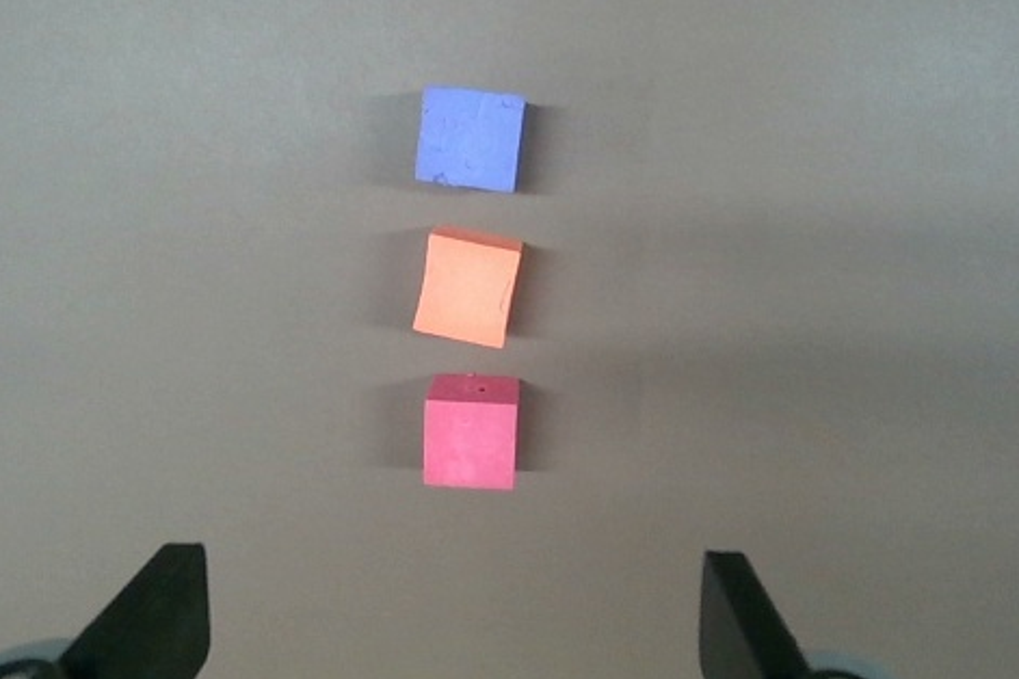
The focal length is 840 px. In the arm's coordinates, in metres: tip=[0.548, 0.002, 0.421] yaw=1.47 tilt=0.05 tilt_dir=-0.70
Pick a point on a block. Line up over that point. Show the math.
Block: at (470, 130)
Going straight down, the gripper lands at: (508, 305)
Gap right in the picture ≈ -0.021 m
Gap up in the picture ≈ 0.109 m
Picture right, in the arm's axes = (cos(yaw), sin(yaw)) = (cos(1.47), sin(1.47)) = (0.101, 0.995)
Picture up, in the arm's axes = (-sin(yaw), cos(yaw)) = (-0.995, 0.101)
Move = gap right × picture right + gap up × picture up = -0.021 × (0.101, 0.995) + 0.109 × (-0.995, 0.101) = (-0.111, -0.010) m
New position = tip + move = (0.548, 0.002) + (-0.111, -0.010) = (0.437, -0.008) m
Length of the move = √((-0.111)² + (-0.010)²) = 0.111 m
Lined up to begin with (within 0.02 m)? 0.111 ≥ 0.02, so no
